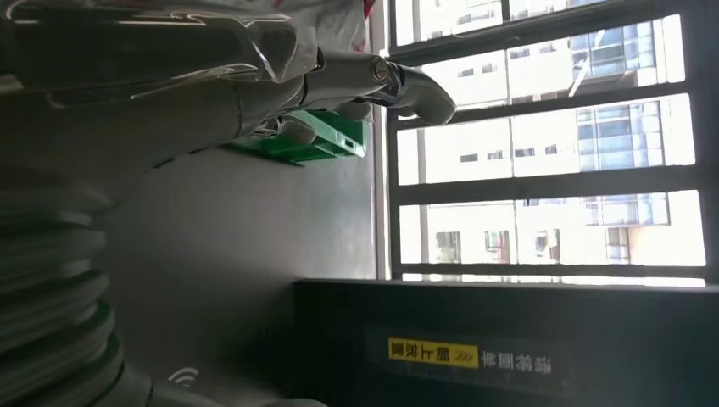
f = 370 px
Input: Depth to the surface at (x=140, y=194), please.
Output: around 10.0 inches
